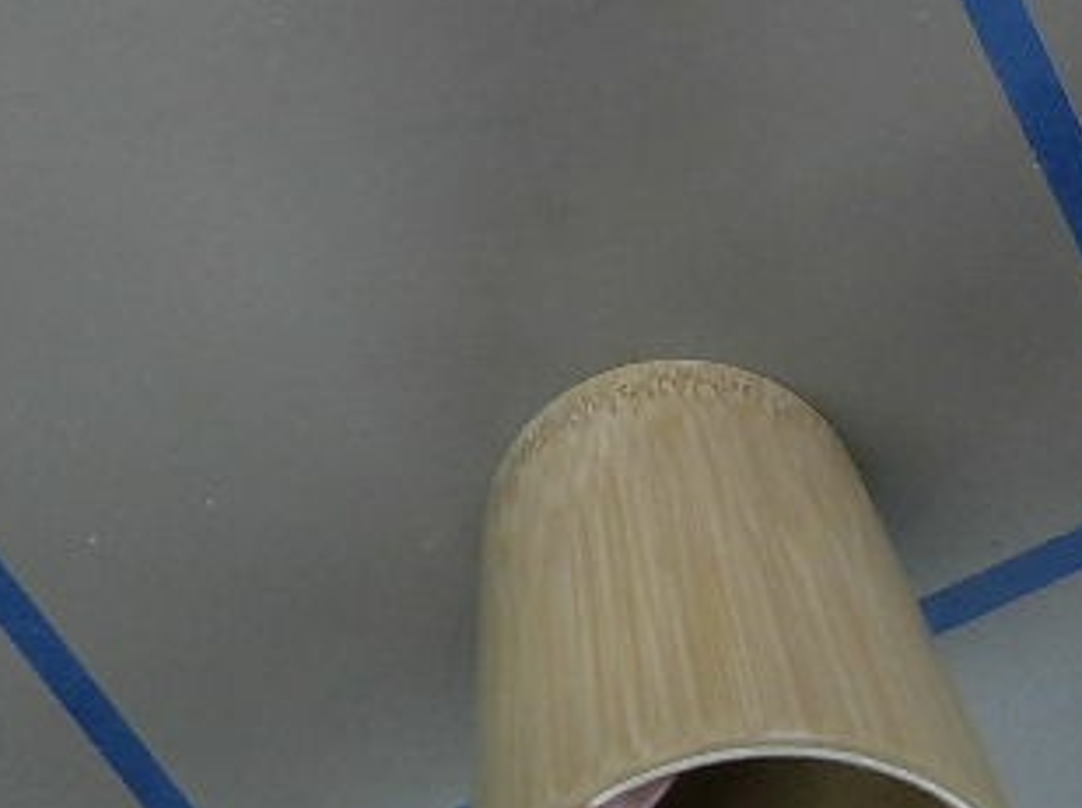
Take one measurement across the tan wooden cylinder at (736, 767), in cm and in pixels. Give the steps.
True size ≈ 7.4 cm
Edges: (481, 767), (989, 767)
Size in pixels = 989 - 481 = 508 px
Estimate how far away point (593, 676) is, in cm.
23.8
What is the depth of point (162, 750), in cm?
36.7
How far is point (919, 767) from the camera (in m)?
0.216
